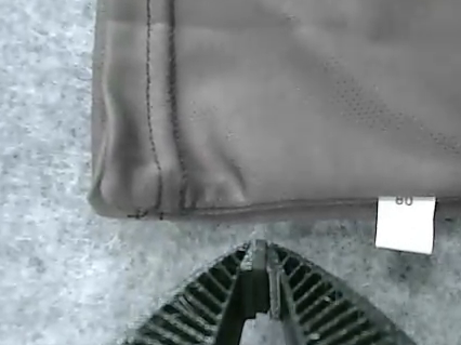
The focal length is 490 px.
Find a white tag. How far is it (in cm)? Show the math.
Position in the image: (406, 223)
Edge pixels: (375, 222), (432, 226)
Size in pixels = sqrt((432 - 375)^2 + (226 - 222)^2) = 57 px
Real size ≈ 1.4 cm
Distance = focal length * real size / size in pixels = 490 * 1.4 / 57 = 12.0 cm
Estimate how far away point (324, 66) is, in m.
0.14
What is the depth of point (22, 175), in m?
0.14
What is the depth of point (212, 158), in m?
0.13
